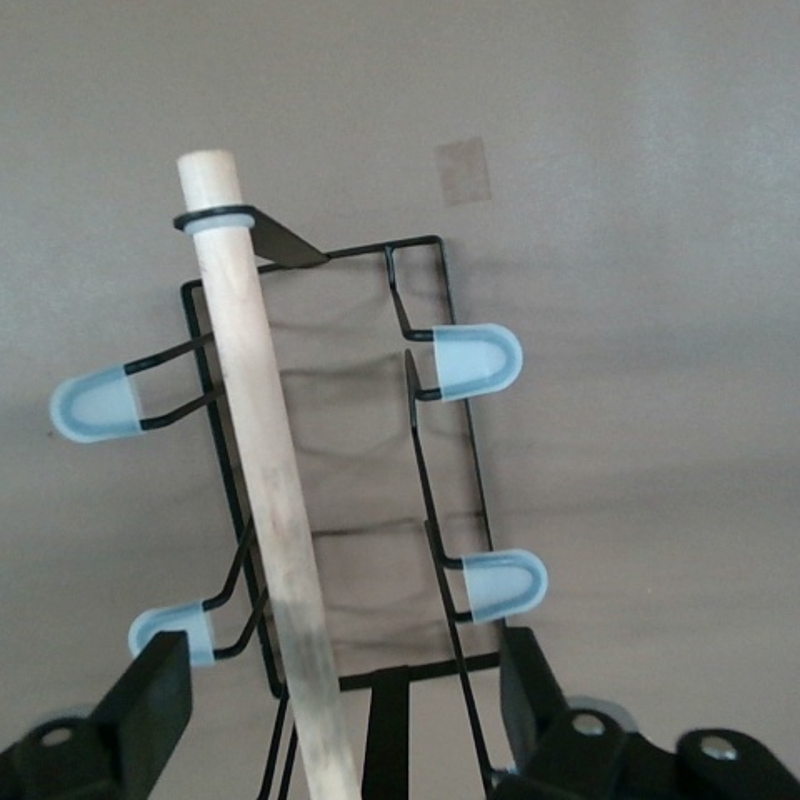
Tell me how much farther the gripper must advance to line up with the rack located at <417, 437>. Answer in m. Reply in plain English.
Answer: The forward offset of the rack located at <417, 437> from the gripper's fingertips along the gripper's axis is 0.174 meters.
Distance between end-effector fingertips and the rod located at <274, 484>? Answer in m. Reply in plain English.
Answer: The gap from the gripper tips to the rod located at <274, 484> is around 0.047 meters.
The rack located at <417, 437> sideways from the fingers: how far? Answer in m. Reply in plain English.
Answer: In the left-right direction, the rack located at <417, 437> is displaced from the claw by 0.026 meters right.
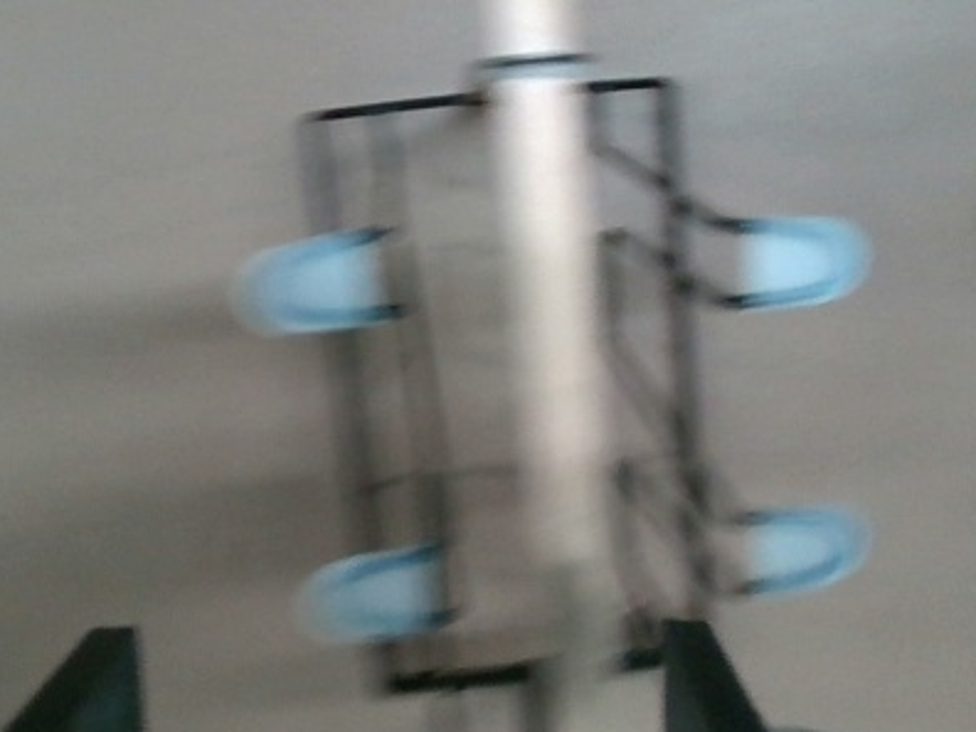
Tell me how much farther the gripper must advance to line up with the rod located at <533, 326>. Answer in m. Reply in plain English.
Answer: The forward offset of the rod located at <533, 326> from the gripper's fingertips along the gripper's axis is 0.053 meters.
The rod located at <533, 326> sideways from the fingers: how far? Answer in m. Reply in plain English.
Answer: In the left-right direction, the rod located at <533, 326> is displaced from the claw by 0.025 meters right.
